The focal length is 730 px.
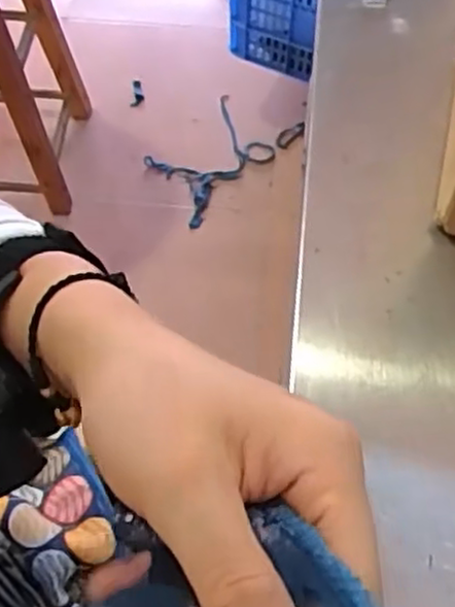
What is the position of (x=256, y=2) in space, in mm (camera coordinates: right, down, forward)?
(54, -554, 1296)

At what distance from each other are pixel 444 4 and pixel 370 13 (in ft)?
0.17

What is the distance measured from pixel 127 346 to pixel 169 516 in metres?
0.06

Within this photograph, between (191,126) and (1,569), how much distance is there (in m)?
1.19

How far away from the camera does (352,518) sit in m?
0.19

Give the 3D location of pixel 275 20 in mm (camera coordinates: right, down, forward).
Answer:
(89, -528, 1314)

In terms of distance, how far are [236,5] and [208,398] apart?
4.178 feet

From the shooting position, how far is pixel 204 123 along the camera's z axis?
1.54 m

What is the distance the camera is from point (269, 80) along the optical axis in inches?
61.92

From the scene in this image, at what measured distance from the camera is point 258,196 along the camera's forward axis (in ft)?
4.82

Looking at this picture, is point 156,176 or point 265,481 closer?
point 265,481

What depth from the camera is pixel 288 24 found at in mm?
1308

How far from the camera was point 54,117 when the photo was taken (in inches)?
64.19

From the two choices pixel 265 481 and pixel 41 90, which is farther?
pixel 41 90

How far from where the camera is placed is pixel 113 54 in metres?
1.65

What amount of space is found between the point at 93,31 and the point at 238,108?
427mm

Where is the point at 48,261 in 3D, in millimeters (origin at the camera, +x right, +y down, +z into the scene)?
(-68, -17, 278)

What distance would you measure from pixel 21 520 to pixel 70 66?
42.71 inches

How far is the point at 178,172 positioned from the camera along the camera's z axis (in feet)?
4.92

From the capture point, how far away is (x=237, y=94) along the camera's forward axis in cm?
157.9
